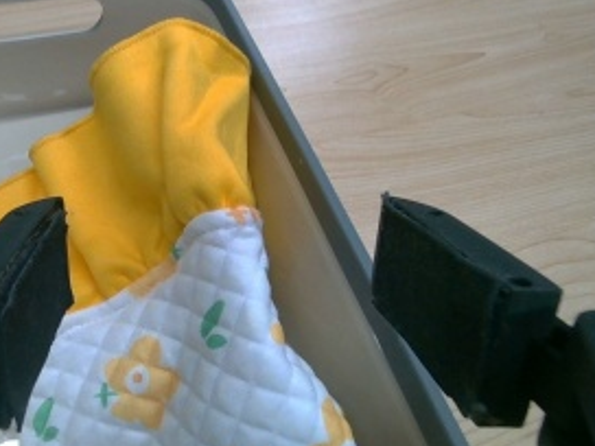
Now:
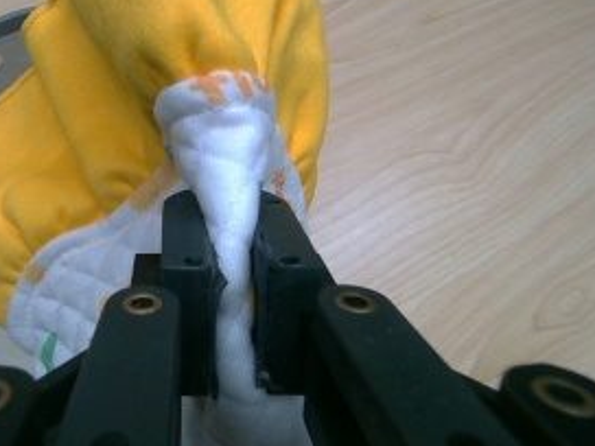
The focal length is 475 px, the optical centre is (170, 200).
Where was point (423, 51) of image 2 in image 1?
[572, 125]
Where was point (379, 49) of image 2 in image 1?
[520, 112]
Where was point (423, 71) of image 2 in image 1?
[572, 146]
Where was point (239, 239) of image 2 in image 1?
moved
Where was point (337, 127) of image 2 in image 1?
[470, 187]
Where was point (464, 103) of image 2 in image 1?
out of view
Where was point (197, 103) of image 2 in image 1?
moved
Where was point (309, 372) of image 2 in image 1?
on the gripper
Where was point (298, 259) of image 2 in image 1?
on the gripper
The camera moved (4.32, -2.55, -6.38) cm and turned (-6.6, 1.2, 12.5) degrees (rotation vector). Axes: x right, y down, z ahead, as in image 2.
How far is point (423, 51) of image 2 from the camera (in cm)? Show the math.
Same point in image 1: (572, 125)
Lens distortion: small
Corrected for the turn = (572, 125) rotated by (6.6, -1.2, -12.5) degrees = (537, -17)
Disparity in x = 537 - 423 = 114 px
Pixels from centre = 537 - 170 = 367 px
Depth = (focal length * move right - pixels from centre * move ahead) / disparity = (475 * 4.32 - 367 * (-6.38)) / 114 = (2052 - (-2341.46)) / 114 = 4393.46 / 114 = 38.5 cm
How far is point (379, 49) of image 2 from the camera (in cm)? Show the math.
Same point in image 1: (520, 112)
Lens distortion: small
Corrected for the turn = (520, 112) rotated by (6.6, -1.2, -12.5) degrees = (484, -19)
Disparity in x = 484 - 379 = 105 px
Pixels from centre = 484 - 170 = 314 px
Depth = (focal length * move right - pixels from centre * move ahead) / disparity = (475 * 4.32 - 314 * (-6.38)) / 105 = (2052 - (-2003.32)) / 105 = 4055.32 / 105 = 38.6 cm
